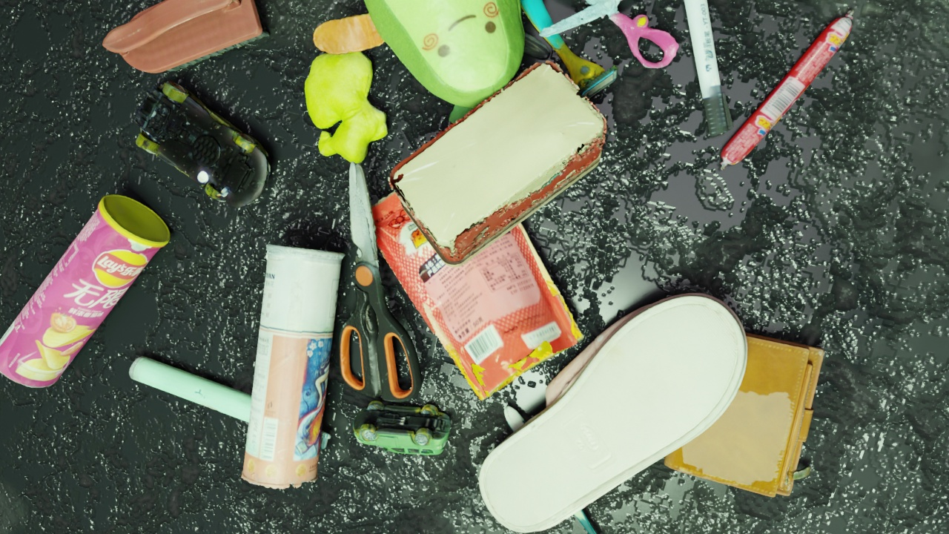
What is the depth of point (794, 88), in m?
0.544
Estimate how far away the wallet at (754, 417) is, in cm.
57.6
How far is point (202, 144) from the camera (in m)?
0.639
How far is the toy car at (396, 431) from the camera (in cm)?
64.2
